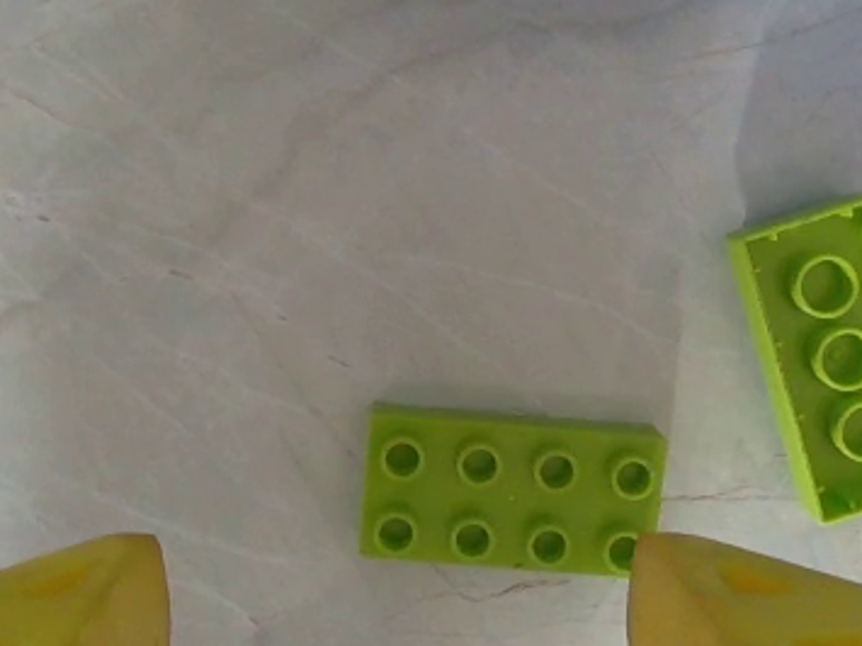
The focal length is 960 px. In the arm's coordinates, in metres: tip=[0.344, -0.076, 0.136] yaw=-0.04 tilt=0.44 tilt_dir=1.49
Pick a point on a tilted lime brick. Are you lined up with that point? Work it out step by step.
Tilted lime brick: pixel (846, 358)
Going straight down, the gripper lands at: (384, 379)
Offset right in the image ≈ 0.097 m
Offset up in the image ≈ 0.005 m
Image right, in the arm's axes = (cos(yaw), sin(yaw)) = (cos(-0.04), sin(-0.04)) = (0.999, -0.040)
Image up, in the arm's axes = (-sin(yaw), cos(yaw)) = (0.040, 0.999)
Move = offset right × image right + offset up × image up = 0.097 × (0.999, -0.040) + 0.005 × (0.040, 0.999) = (0.097, 0.001) m
Target = tip + move = (0.344, -0.076) + (0.097, 0.001) = (0.441, -0.075) m
Length of the move = √(0.097² + 0.001²) = 0.097 m
Lined up (within 0.02 m)? 0.097 ≥ 0.02, so no
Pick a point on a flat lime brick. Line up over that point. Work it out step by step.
Flat lime brick: pixel (513, 491)
Going straight down, the gripper lands at: (384, 379)
Offset right in the image ≈ 0.027 m
Offset up in the image ≈ -0.022 m
Image right, in the arm's axes = (cos(yaw), sin(yaw)) = (cos(-0.04), sin(-0.04)) = (0.999, -0.040)
Image up, in the arm's axes = (-sin(yaw), cos(yaw)) = (0.040, 0.999)
Move = offset right × image right + offset up × image up = 0.027 × (0.999, -0.040) + (-0.022) × (0.040, 0.999) = (0.026, -0.023) m
Target = tip + move = (0.344, -0.076) + (0.026, -0.023) = (0.370, -0.099) m
Length of the move = √(0.026² + (-0.023)²) = 0.035 m
Lined up before the move (within 0.02 m)? 0.035 ≥ 0.02, so no
